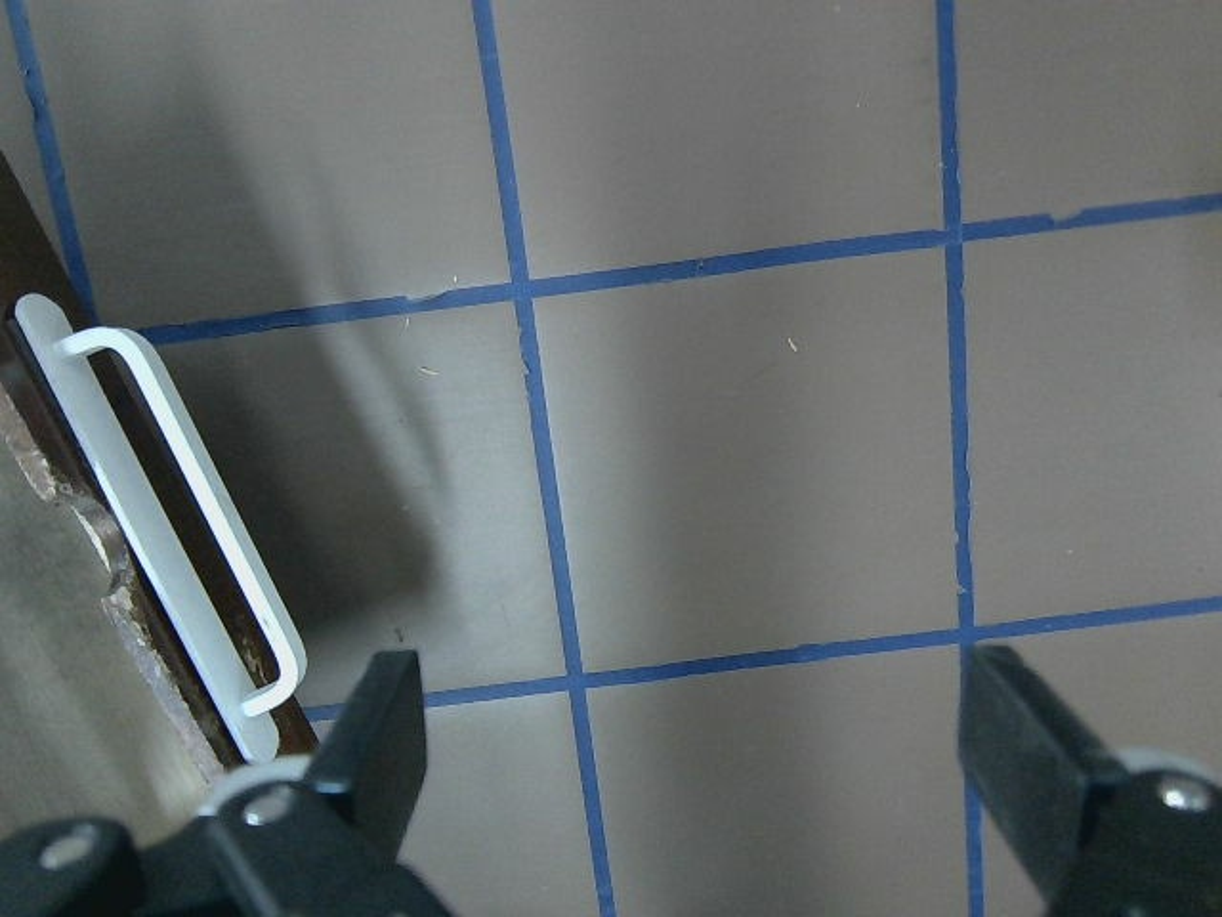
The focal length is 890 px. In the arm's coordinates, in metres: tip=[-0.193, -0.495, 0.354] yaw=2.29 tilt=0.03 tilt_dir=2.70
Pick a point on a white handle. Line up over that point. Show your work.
White handle: pixel (62, 348)
Where the gripper would land: (641, 405)
Offset right in the picture ~ -0.223 m
Offset up in the picture ~ 0.048 m
Picture right, in the arm's axes = (cos(yaw), sin(yaw)) = (cos(2.29), sin(2.29)) = (-0.659, 0.752)
Picture up, in the arm's axes = (-sin(yaw), cos(yaw)) = (-0.752, -0.659)
Move = offset right * picture right + offset up * picture up = -0.223 * (-0.659, 0.752) + 0.048 * (-0.752, -0.659) = (0.111, -0.199) m
Target = tip + move = (-0.193, -0.495) + (0.111, -0.199) = (-0.082, -0.694) m
Length of the move = sqrt(0.111**2 + (-0.199)**2) = 0.228 m
Lined up before moving (within 0.02 m)? 0.228 >= 0.02, so no
